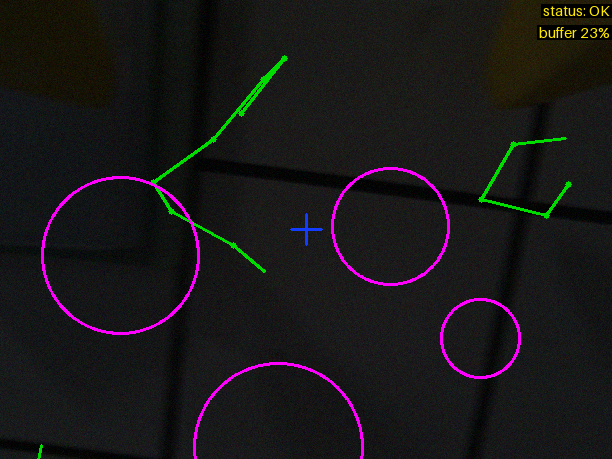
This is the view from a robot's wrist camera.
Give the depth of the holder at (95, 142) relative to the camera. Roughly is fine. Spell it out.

four inches

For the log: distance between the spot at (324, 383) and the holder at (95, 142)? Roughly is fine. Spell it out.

four inches

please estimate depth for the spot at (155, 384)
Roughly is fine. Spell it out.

five inches

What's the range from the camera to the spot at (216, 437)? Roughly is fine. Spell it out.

five inches

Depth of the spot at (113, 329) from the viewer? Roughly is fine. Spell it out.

five inches

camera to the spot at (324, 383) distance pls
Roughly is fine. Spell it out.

five inches

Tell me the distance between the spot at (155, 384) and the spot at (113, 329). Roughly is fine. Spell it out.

one inch

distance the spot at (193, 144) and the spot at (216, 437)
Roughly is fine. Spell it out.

four inches

